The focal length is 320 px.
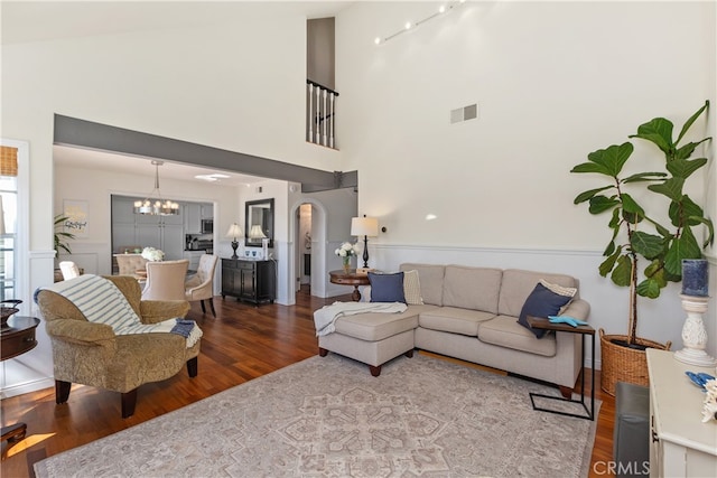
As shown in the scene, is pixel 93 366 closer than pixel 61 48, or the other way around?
pixel 93 366

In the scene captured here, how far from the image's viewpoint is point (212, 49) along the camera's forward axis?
3725 mm

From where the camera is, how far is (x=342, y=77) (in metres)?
5.52

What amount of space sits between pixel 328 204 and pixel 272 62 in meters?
2.90

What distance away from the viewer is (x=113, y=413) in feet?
7.67

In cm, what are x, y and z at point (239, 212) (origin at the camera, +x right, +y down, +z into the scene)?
(-262, -59, 715)

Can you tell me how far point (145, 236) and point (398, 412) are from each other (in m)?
7.45

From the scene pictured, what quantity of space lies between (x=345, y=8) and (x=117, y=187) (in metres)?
5.05

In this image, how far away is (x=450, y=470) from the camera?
1776 millimetres

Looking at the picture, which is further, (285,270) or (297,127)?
(285,270)

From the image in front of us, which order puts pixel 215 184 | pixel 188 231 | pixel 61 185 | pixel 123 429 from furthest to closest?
pixel 188 231 > pixel 215 184 > pixel 61 185 > pixel 123 429

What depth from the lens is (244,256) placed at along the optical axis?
657 cm

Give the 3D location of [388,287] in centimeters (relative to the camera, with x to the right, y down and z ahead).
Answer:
(34, 55, 372)

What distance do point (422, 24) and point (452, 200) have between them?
2440 millimetres

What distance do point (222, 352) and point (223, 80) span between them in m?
3.12

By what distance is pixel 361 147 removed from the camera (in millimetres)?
5133

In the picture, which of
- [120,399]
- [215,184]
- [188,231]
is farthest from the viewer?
[188,231]

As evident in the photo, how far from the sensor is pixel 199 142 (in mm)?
3623

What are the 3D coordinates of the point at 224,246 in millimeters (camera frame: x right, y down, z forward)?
(-2865, 168, 6953)

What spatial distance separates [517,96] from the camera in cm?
360

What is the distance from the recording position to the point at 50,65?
2.68 m

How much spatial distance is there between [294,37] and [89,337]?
14.6 ft

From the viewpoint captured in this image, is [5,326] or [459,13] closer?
[5,326]
